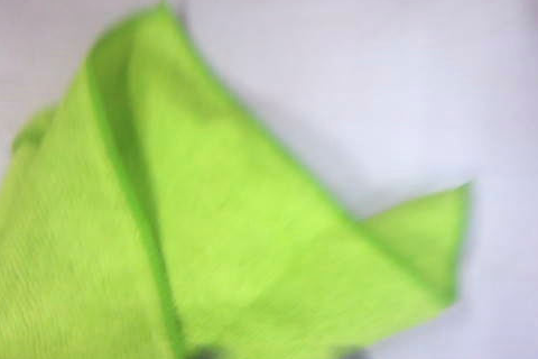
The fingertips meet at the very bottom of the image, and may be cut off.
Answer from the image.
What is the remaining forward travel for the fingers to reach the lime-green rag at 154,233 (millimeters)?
117
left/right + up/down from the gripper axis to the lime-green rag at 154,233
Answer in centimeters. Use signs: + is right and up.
[-7.1, -6.6]
